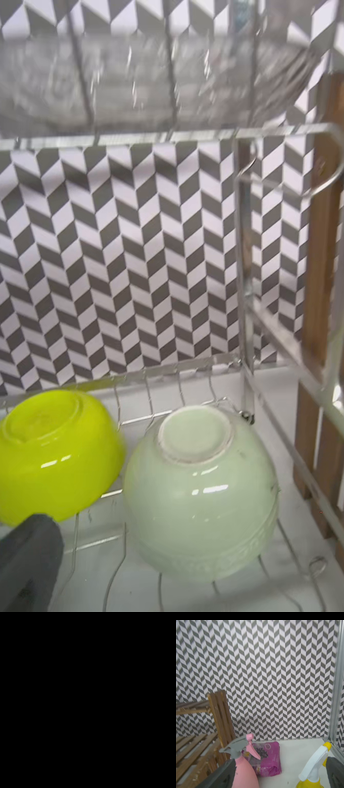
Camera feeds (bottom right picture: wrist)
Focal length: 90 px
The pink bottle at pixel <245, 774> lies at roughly 10 in from the camera.
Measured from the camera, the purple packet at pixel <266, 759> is 14 in away.
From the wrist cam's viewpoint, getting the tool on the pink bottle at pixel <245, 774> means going down.
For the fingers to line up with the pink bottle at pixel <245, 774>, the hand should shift 3 in to the left.
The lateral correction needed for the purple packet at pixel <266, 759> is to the left.
